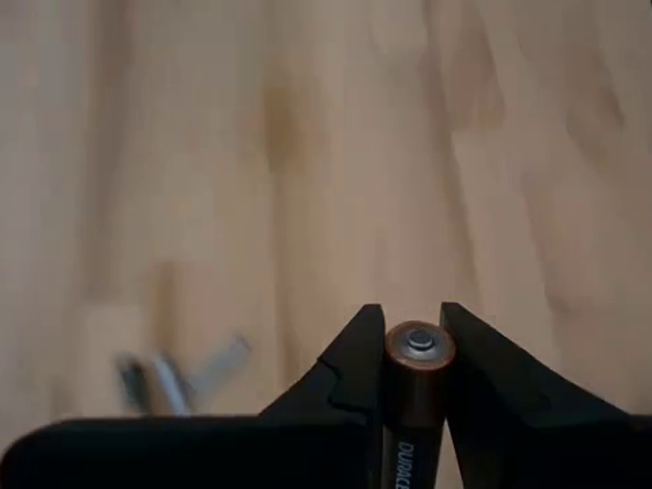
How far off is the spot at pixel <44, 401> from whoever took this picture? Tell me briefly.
Approximately 296 mm.
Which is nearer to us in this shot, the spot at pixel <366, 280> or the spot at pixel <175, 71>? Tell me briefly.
The nearer one is the spot at pixel <366, 280>.
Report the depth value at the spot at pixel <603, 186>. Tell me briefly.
Depth: 306 mm.
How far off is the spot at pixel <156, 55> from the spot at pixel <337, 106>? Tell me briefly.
I get 153 mm.
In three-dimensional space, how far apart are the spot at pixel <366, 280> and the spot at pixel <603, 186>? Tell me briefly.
Approximately 190 mm.
